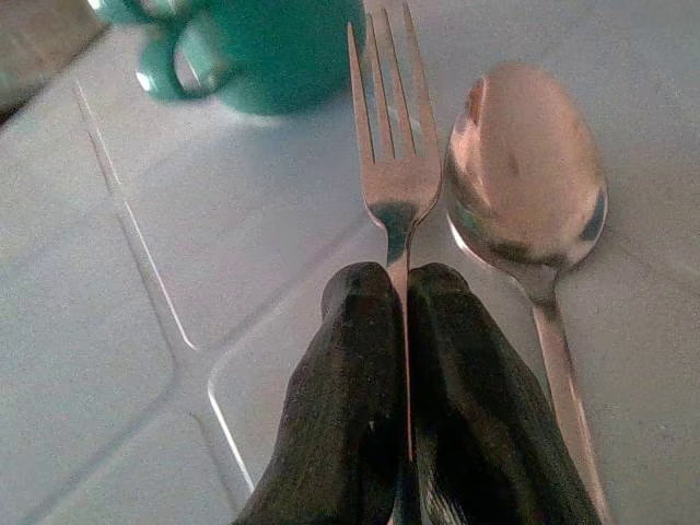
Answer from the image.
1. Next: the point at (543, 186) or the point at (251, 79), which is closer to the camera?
The point at (543, 186)
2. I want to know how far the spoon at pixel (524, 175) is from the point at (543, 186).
0.5 centimeters
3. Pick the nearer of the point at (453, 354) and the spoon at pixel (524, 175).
The point at (453, 354)
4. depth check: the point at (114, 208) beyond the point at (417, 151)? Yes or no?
Yes
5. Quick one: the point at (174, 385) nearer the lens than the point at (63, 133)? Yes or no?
Yes
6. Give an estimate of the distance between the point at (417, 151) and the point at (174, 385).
9.0 centimeters
